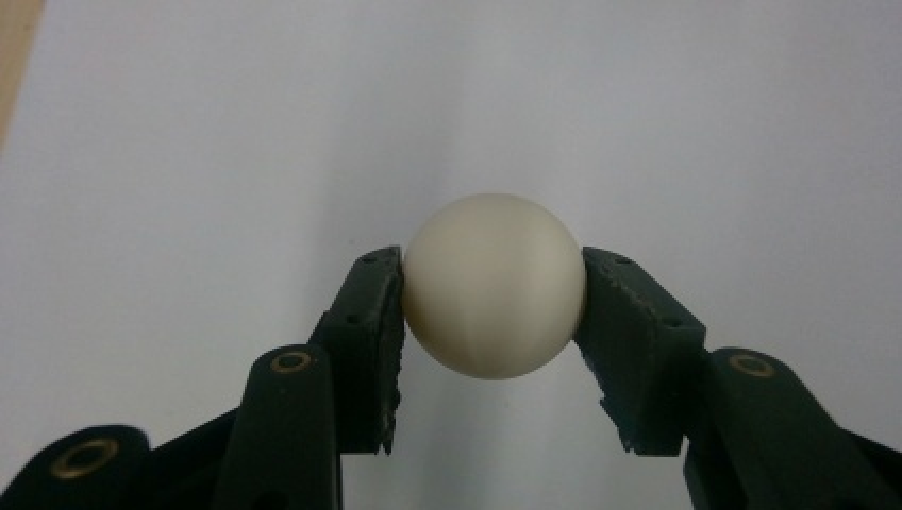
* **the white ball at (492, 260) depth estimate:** 79 millimeters.
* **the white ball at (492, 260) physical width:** 33 millimeters.
